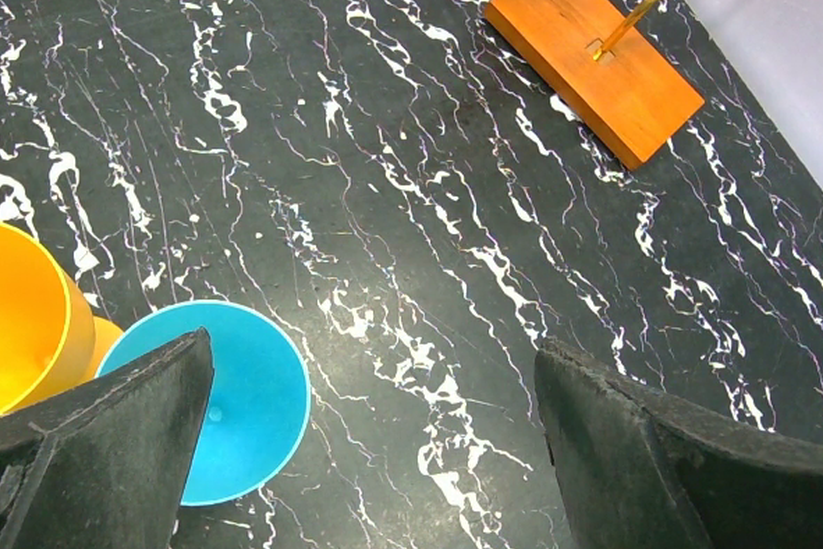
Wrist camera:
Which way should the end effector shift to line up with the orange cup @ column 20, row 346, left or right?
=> left
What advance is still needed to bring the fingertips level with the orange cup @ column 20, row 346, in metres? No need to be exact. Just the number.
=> 0.08
